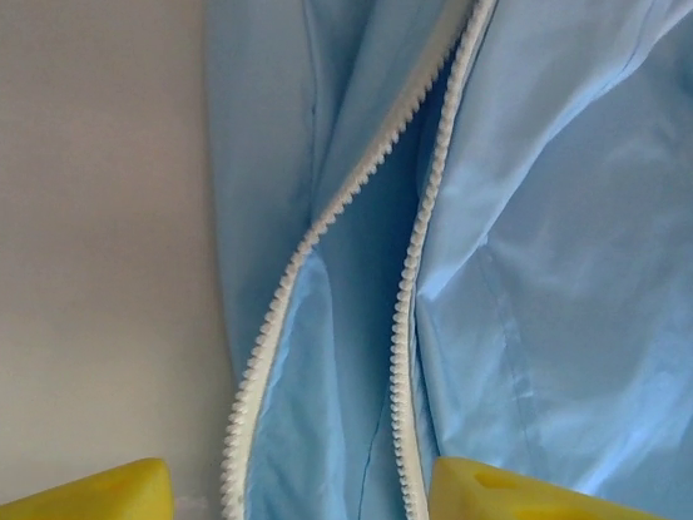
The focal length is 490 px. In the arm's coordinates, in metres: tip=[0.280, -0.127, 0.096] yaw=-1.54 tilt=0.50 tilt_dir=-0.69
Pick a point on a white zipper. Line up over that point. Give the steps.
White zipper: pixel (451, 21)
Where the gripper would land: (221, 385)
Error right in the image ≈ 0.053 m
Error up in the image ≈ 0.103 m
Image right, in the arm's axes = (cos(yaw), sin(yaw)) = (cos(-1.54), sin(-1.54)) = (0.031, -1.000)
Image up, in the arm's axes = (-sin(yaw), cos(yaw)) = (1.000, 0.031)
Move = error right × image right + error up × image up = 0.053 × (0.031, -1.000) + 0.103 × (1.000, 0.031) = (0.105, -0.050) m
Target = tip + move = (0.280, -0.127) + (0.105, -0.050) = (0.385, -0.177) m
Distance to move = √(0.105² + (-0.050)²) = 0.116 m
Lined up already (within 0.02 m)? 0.116 ≥ 0.02, so no
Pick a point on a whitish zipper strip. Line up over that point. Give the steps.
Whitish zipper strip: pixel (415, 519)
Where the gripper would land: (221, 385)
Error right in the image ≈ 0.063 m
Error up in the image ≈ -0.048 m
Image right, in the arm's axes = (cos(yaw), sin(yaw)) = (cos(-1.54), sin(-1.54)) = (0.031, -1.000)
Image up, in the arm's axes = (-sin(yaw), cos(yaw)) = (1.000, 0.031)
Move = error right × image right + error up × image up = 0.063 × (0.031, -1.000) + (-0.048) × (1.000, 0.031) = (-0.046, -0.064) m
Target = tip + move = (0.280, -0.127) + (-0.046, -0.064) = (0.234, -0.191) m
Distance to move = √((-0.046)² + (-0.064)²) = 0.079 m
Lined up already (within 0.02 m)? 0.079 ≥ 0.02, so no
